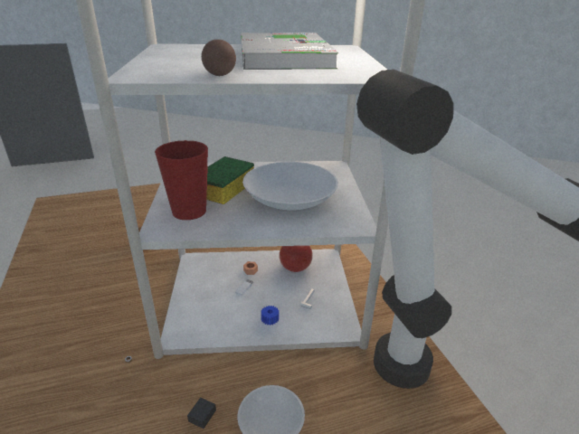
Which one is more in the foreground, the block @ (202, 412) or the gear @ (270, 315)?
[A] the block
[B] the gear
A

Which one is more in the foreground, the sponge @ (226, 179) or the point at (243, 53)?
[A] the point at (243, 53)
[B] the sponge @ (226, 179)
A

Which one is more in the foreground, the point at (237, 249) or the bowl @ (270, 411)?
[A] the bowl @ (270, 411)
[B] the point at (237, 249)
A

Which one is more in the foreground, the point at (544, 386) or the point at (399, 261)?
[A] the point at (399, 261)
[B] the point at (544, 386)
A

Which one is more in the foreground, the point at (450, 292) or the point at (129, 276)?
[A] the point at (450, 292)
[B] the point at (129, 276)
B

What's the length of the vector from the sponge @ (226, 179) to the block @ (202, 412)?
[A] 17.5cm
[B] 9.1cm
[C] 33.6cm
C

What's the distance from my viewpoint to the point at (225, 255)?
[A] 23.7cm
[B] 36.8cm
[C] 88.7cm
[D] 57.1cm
C

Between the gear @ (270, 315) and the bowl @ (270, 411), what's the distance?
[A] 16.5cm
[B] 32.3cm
A

